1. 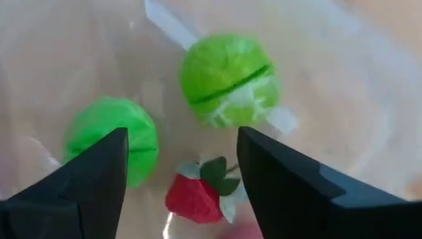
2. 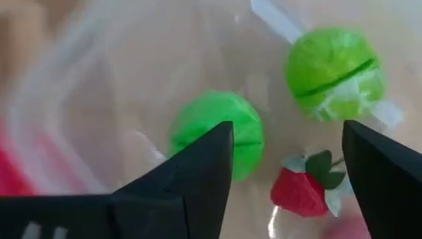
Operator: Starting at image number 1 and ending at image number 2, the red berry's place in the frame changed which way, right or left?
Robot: right
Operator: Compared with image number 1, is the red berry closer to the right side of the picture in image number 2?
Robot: yes
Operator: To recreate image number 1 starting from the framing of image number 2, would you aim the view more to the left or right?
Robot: right
